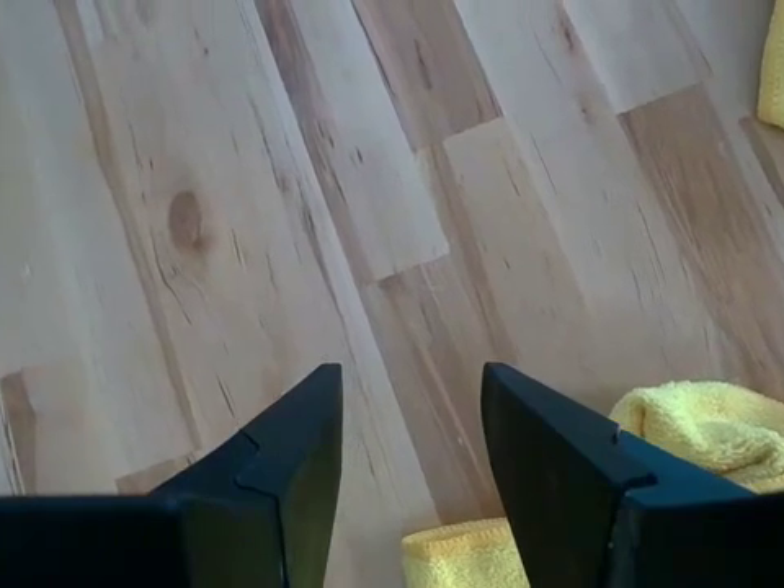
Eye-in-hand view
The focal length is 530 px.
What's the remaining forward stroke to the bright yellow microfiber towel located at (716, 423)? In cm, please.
About 6.1 cm.
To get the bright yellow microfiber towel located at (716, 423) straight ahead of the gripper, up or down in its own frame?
You'd move down.
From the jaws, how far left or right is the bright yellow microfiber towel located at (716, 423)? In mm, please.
Close to 110 mm right.
